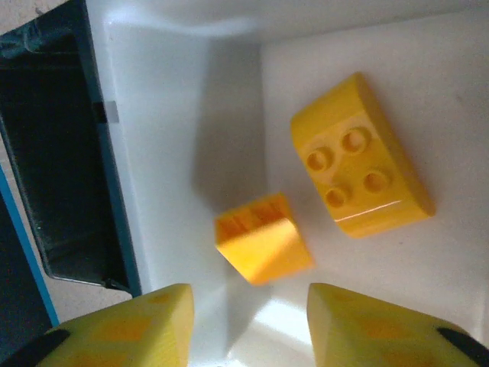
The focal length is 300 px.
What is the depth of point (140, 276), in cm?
11.2
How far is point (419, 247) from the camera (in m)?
0.12
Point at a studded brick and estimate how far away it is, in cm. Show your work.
Position in the image: (359, 180)
Edges: (322, 96), (392, 228)
Span in the image = sqrt((392 - 322)**2 + (228 - 96)**2) = 149 px
Actual span ~ 5.7 cm
Depth = focal length * actual span / span in the image = 300 * 5.7 / 149 = 11.5 cm
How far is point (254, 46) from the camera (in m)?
0.13
